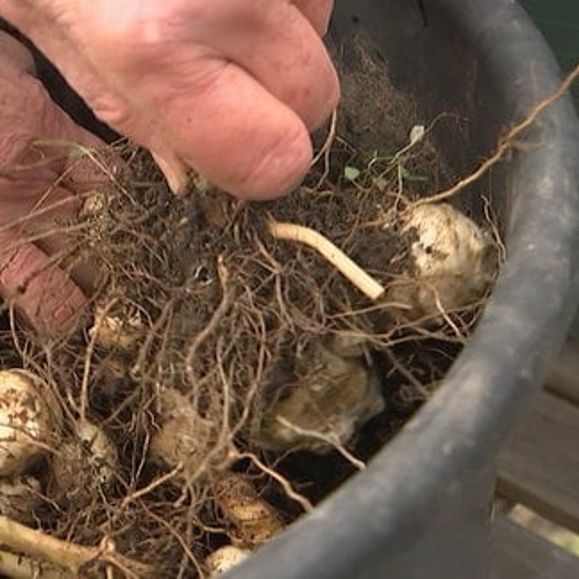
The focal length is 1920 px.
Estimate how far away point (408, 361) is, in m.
0.68
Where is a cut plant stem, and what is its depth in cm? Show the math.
Pixel: (329, 256)
Opposite edges: (268, 220), (385, 292)
Apparent span = sqrt((385 - 268)^2 + (292 - 220)^2) = 137 px
Actual span: about 4.6 cm
Depth = focal length * actual span / apparent span = 1920 * 4.6 / 137 = 64.5 cm
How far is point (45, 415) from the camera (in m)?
0.69
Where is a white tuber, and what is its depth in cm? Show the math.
Pixel: (320, 404)
Opposite edges: (256, 444), (372, 372)
Apparent span = sqrt((372 - 256)^2 + (444 - 372)^2) = 137 px
Actual span: about 4.8 cm
Depth = focal length * actual span / apparent span = 1920 * 4.8 / 137 = 67.3 cm
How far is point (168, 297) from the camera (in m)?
0.68
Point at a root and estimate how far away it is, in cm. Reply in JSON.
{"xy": [511, 138], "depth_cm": 63.3}
